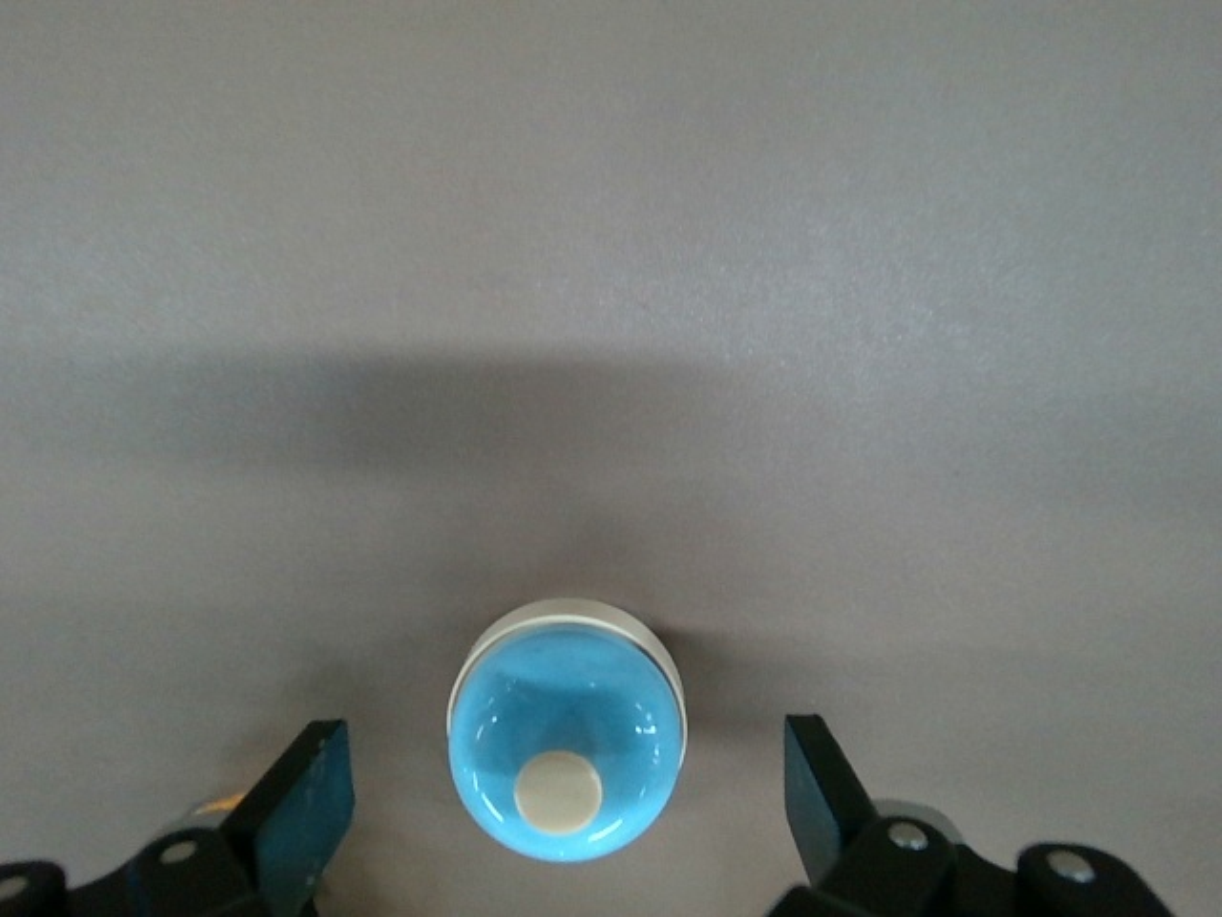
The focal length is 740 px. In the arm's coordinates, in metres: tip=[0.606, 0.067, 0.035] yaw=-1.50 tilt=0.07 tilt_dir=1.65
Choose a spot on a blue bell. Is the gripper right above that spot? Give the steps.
Blue bell: pixel (569, 732)
Spot straight below the gripper: (569, 718)
Error right in the picture ≈ 0.000 m
Error up in the picture ≈ -0.004 m
Picture right, in the arm's axes = (cos(yaw), sin(yaw)) = (cos(-1.50), sin(-1.50)) = (0.071, -0.997)
Picture up, in the arm's axes = (-sin(yaw), cos(yaw)) = (0.997, 0.071)
Move = error right * picture right + error up * picture up = 0.000 * (0.071, -0.997) + (-0.004) * (0.997, 0.071) = (-0.004, 0.000) m
Goal = tip + move = (0.606, 0.067) + (-0.004, 0.000) = (0.602, 0.067) m
Length of the move = sqrt((-0.004)^2 + 0.000^2) = 0.004 m
Lined up (within 0.02 m)? 0.004 < 0.02, so yes
